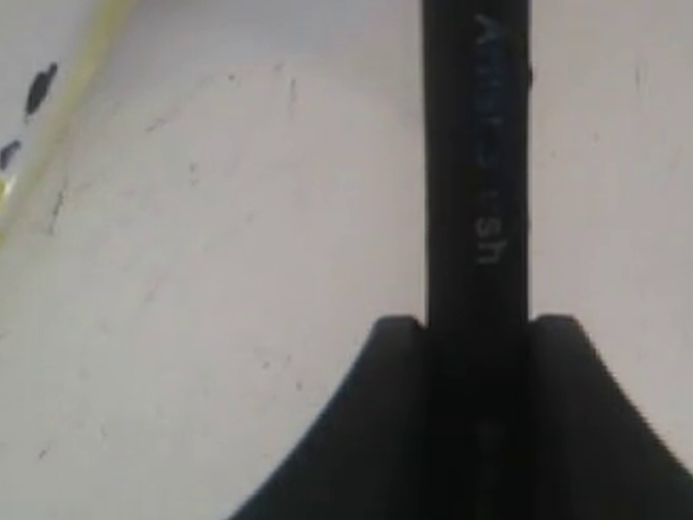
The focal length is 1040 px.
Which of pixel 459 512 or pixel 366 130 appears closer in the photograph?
pixel 459 512

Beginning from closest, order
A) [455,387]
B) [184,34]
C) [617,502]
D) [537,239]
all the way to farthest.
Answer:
1. [617,502]
2. [455,387]
3. [184,34]
4. [537,239]

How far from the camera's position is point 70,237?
165mm

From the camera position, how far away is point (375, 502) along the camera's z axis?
0.274ft

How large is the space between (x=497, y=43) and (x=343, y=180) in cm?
7.1

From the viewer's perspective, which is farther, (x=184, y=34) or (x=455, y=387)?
(x=184, y=34)

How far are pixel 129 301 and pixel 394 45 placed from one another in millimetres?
58

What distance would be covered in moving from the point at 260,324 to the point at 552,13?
0.069 meters

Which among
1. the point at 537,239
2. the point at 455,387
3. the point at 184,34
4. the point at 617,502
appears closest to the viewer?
the point at 617,502

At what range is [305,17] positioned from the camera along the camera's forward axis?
154mm

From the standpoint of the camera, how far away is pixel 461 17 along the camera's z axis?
0.319ft

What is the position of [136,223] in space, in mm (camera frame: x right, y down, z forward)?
(-32, -6, 165)

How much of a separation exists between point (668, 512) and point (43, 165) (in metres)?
0.102

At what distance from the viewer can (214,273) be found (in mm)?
171

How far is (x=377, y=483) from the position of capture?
0.086m

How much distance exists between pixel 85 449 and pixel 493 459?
9.4 centimetres

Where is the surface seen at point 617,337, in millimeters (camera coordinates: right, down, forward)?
(49, 14, 187)

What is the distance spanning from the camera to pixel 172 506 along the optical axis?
0.620 feet

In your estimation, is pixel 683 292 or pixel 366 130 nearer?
pixel 366 130

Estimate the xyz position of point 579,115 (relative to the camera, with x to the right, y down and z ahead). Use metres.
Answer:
(0.038, -0.024, 0.168)

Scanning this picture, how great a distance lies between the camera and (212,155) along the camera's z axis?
162 millimetres

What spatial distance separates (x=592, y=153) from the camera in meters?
0.171

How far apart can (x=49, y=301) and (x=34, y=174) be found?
26 mm
